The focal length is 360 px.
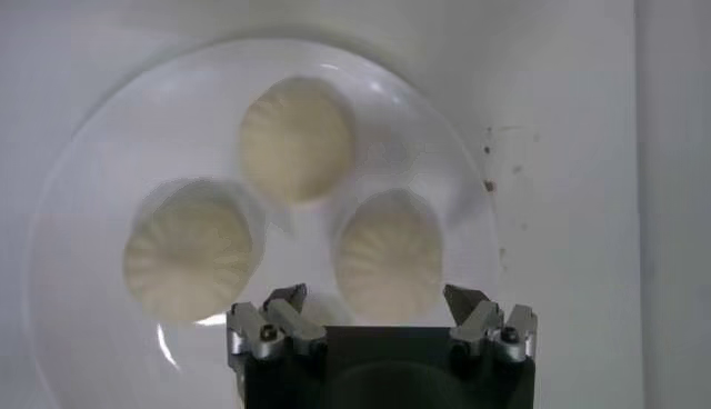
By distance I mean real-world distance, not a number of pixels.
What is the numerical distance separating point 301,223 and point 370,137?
80mm

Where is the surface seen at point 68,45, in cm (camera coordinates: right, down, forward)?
(-19.6, -10.8, 24.3)

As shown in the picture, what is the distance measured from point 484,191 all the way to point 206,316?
21.7 centimetres

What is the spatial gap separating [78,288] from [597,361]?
15.70 inches

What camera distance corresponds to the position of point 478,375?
13.4 cm

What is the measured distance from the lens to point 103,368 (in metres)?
0.238

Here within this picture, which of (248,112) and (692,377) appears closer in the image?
(248,112)

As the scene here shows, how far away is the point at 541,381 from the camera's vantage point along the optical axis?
0.294 m

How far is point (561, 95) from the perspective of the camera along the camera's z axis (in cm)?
30.0

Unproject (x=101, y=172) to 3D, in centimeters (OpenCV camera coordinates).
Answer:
(-16.6, -2.1, 23.2)

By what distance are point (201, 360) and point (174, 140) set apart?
0.151m

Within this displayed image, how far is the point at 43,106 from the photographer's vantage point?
0.240m

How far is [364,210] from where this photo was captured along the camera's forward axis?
0.266 meters

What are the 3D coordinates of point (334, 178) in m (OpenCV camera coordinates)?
(-0.018, -0.020, 0.262)

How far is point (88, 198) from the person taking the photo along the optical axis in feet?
0.760

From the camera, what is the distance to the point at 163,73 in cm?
22.6

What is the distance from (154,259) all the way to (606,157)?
0.360m

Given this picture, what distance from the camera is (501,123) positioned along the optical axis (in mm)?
290

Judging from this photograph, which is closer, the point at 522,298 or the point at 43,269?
the point at 43,269
